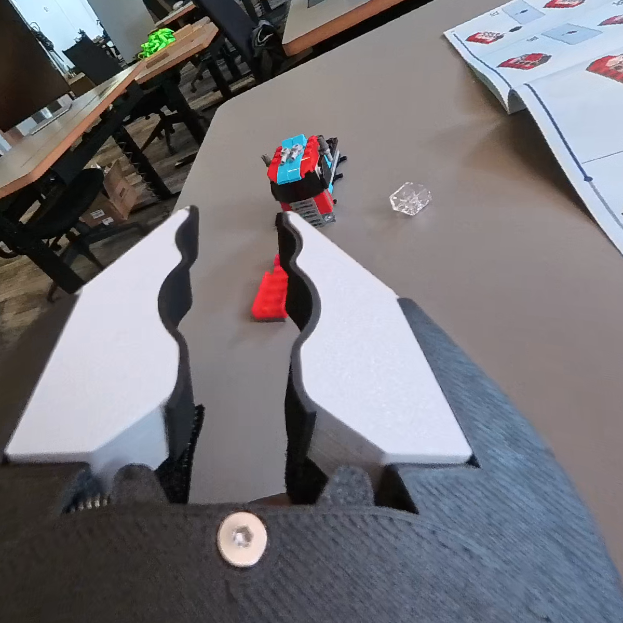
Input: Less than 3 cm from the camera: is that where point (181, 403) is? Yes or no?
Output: no
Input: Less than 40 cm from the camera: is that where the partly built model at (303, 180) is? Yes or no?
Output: yes
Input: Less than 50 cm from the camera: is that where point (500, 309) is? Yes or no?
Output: yes
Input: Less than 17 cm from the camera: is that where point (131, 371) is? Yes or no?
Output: yes
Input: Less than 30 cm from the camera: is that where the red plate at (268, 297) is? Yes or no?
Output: yes
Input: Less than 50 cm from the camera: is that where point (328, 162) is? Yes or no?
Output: yes
